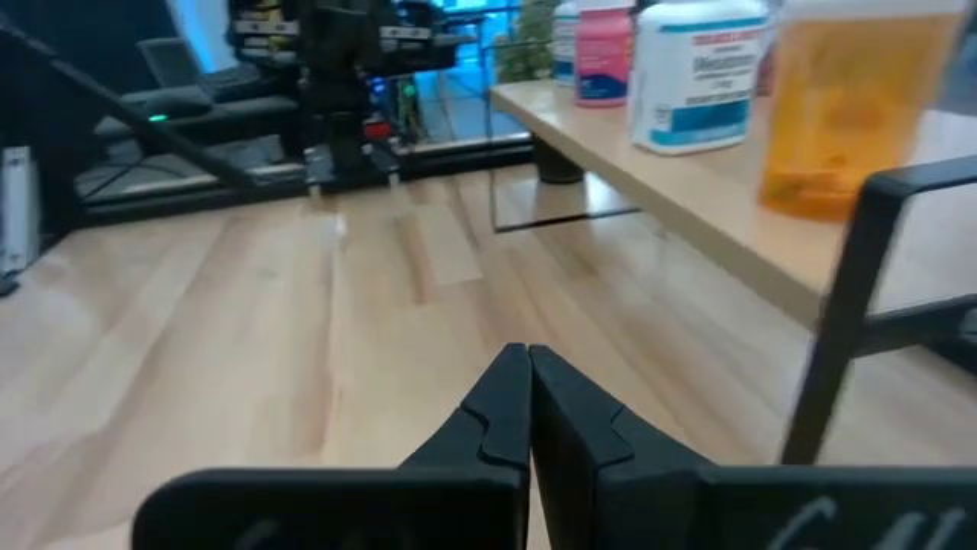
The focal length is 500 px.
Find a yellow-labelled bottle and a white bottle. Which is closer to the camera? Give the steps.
Yellow-labelled bottle: pixel (863, 48), depth ≈ 13.4 cm
White bottle: pixel (699, 35), depth ≈ 20.7 cm
Depths: 13.4 < 20.7
Closer to the camera: yellow-labelled bottle
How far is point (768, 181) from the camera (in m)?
0.170
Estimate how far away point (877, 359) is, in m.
0.316
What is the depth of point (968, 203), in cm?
16.6
